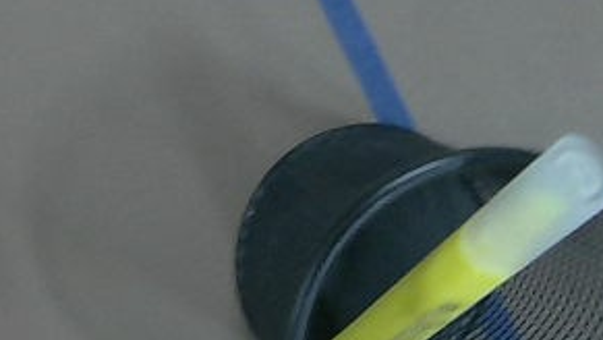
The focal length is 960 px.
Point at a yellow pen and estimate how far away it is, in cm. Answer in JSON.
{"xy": [566, 187], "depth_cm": 19.9}
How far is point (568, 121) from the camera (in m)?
0.310
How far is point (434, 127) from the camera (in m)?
0.304
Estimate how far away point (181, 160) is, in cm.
29.3
